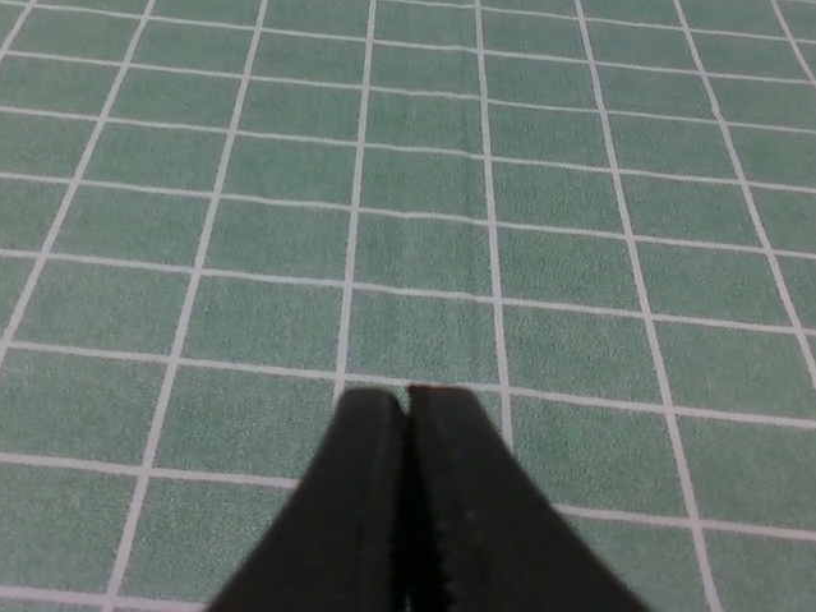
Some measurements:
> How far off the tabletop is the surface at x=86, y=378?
0.0 centimeters
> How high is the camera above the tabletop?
22.4 centimeters
